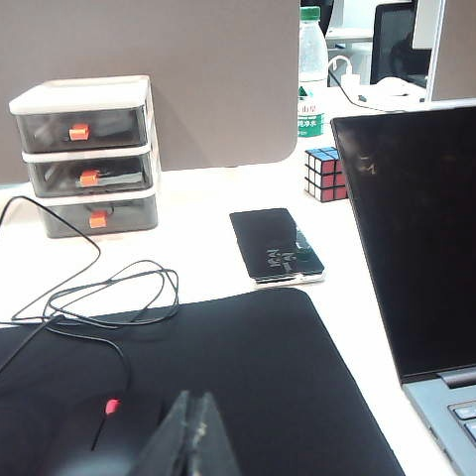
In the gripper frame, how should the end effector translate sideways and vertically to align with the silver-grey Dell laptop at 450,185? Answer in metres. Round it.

Right 0.16 m, then down 0.06 m.

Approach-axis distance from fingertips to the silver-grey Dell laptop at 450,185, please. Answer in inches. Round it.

Approx. 10 in.

